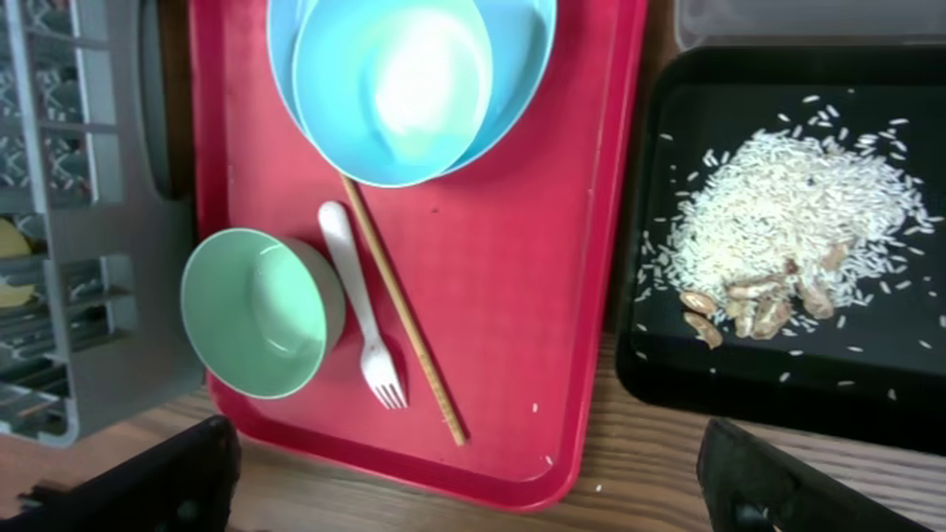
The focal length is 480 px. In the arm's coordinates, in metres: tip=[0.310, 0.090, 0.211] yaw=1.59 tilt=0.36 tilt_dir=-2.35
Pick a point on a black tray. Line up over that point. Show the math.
Black tray: pixel (725, 90)
Spot straight below the gripper: (558, 262)
Error right in the picture ≈ 0.087 m
Error up in the picture ≈ 0.099 m
Picture right, in the arm's axes = (cos(yaw), sin(yaw)) = (cos(1.59), sin(1.59)) = (-0.019, 1.000)
Picture up, in the arm's axes = (-sin(yaw), cos(yaw)) = (-1.000, -0.019)
Move = error right × picture right + error up × picture up = 0.087 × (-0.019, 1.000) + 0.099 × (-1.000, -0.019) = (-0.101, 0.085) m
New position = tip + move = (0.310, 0.090) + (-0.101, 0.085) = (0.209, 0.175) m
Distance to move = √((-0.101)² + 0.085²) = 0.132 m
Lined up already (within 0.02 m)? 0.132 ≥ 0.02, so no
